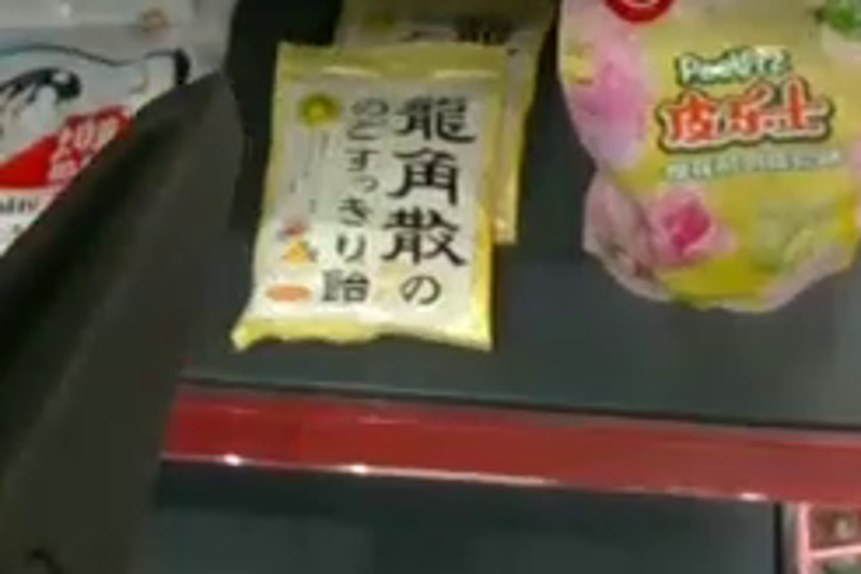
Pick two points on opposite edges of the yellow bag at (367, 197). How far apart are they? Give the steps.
Real size ~ 11.9 cm
Endpoints: (266, 191), (486, 205)
Size in the image = sqrt((486 - 266)**2 + (205 - 191)**2) = 220 px
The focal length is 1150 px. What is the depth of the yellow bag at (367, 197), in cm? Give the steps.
Depth = focal length * real size / size in the image = 1150 * 11.9 / 220 = 62.2 cm
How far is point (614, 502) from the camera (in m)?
0.939
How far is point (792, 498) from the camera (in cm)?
57.8
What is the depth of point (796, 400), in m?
0.576
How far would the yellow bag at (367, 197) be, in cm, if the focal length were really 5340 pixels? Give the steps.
Depth = focal length * real size / size in the image = 5340 * 11.9 / 220 = 288.8 cm
